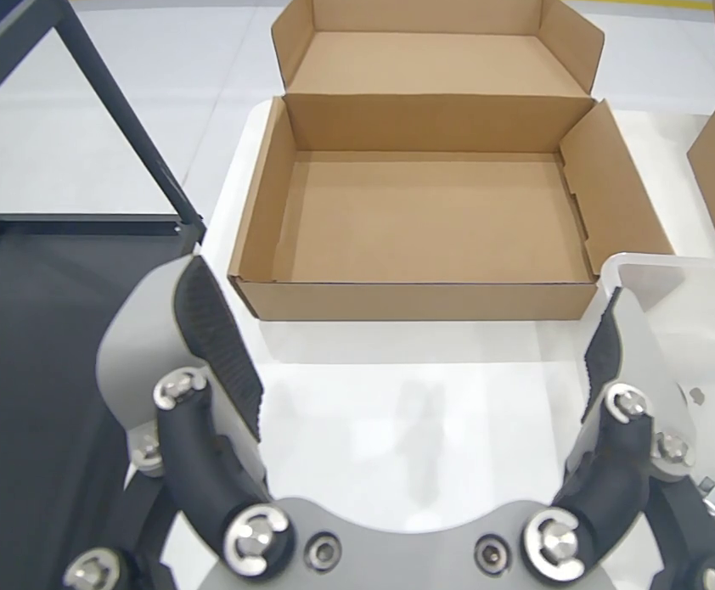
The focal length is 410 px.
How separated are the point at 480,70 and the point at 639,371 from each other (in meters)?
0.435

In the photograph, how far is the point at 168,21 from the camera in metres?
1.576

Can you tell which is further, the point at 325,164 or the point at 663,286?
the point at 325,164

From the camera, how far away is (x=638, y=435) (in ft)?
0.237

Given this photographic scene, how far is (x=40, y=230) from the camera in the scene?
61.5 cm

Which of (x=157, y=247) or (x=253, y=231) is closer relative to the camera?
(x=253, y=231)

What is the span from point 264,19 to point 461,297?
173.9 centimetres

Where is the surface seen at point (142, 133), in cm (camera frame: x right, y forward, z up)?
(-25.3, 47.8, 18.9)

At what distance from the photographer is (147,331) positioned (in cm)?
8.9

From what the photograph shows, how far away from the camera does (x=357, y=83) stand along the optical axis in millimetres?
413

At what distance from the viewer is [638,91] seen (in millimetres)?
1297

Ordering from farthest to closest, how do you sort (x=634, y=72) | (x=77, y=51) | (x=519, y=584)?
(x=634, y=72) > (x=77, y=51) > (x=519, y=584)

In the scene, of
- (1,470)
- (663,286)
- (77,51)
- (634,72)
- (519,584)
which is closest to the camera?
(519,584)

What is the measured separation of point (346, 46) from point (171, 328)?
0.500m

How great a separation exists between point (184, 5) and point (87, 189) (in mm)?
1020

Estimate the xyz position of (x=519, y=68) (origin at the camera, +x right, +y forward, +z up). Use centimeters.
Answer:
(18.0, 42.4, 25.3)

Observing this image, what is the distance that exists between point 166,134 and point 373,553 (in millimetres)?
1444

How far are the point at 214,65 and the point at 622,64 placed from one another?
4.931 ft

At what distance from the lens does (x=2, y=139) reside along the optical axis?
4.222 feet

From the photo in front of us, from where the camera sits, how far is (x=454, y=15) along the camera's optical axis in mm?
487

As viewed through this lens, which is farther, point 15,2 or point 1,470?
point 1,470

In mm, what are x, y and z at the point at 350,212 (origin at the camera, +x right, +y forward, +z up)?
(-7, 392, 80)

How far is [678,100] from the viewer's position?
1268 millimetres
